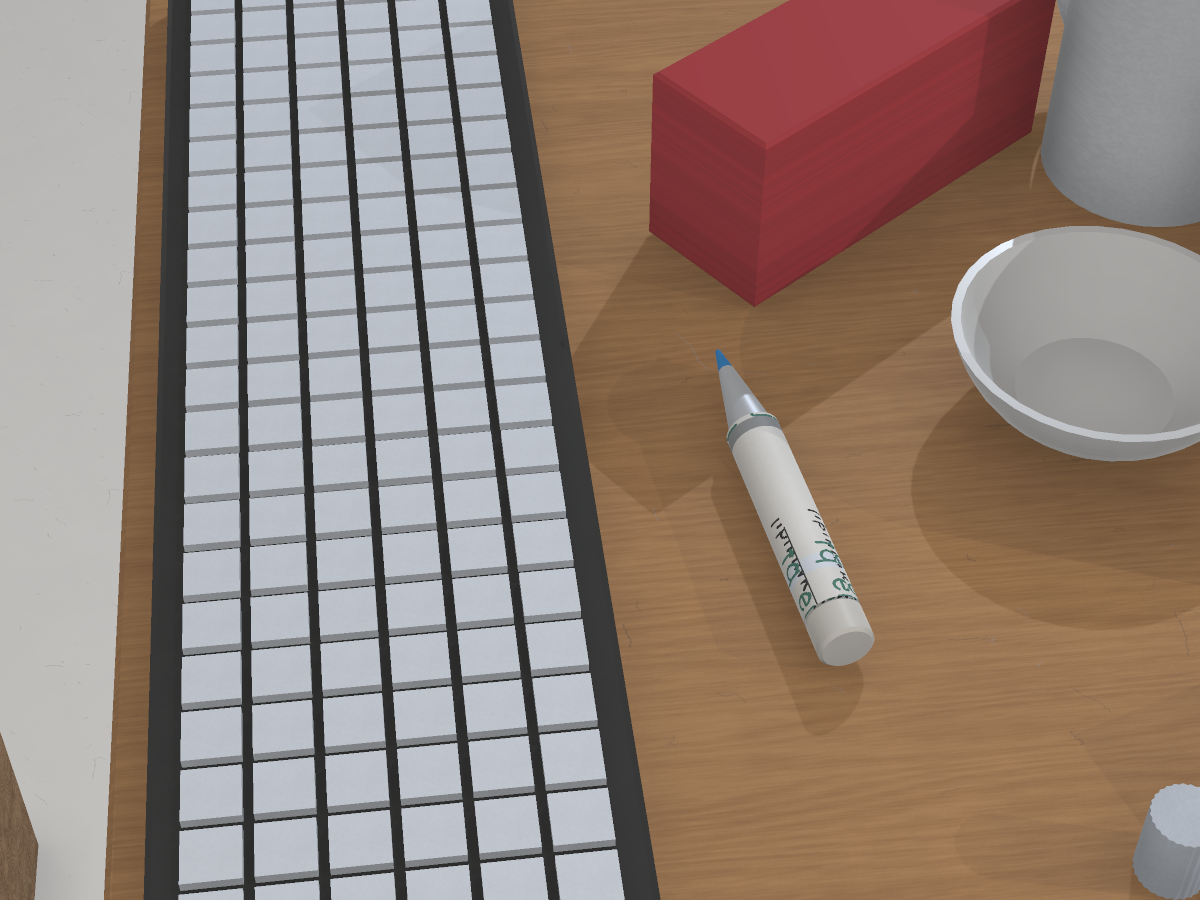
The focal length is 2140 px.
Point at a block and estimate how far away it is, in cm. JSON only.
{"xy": [832, 126], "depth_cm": 68.2}
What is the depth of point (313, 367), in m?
0.67
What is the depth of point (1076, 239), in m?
0.69
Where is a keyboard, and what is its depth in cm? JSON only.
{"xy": [373, 479], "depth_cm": 63.9}
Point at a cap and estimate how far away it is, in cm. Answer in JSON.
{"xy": [1171, 843], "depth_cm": 54.1}
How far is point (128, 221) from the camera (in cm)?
179.5
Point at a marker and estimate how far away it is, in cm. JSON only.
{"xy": [793, 526], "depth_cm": 62.4}
